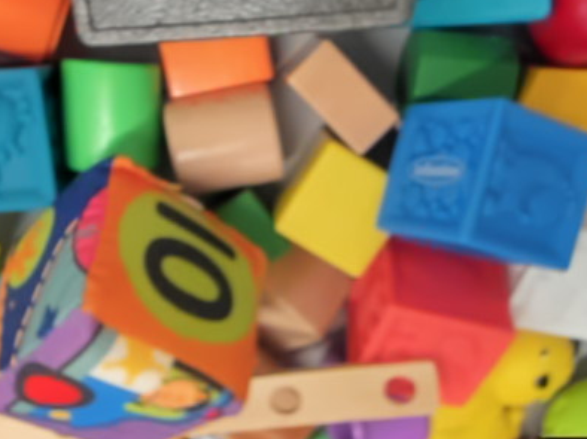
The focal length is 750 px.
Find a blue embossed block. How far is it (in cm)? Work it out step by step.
Pixel: (490, 177)
Opposite edges: (473, 252), (509, 101)
Span in the image = √((509 − 473)² + (252 − 101)²) = 155 px
Real span ≈ 5.5 cm
Distance = focal length × real span / span in the image = 750 × 5.5 / 155 = 26.6 cm
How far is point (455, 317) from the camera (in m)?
0.31
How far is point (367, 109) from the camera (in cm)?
30.9
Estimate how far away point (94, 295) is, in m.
0.25
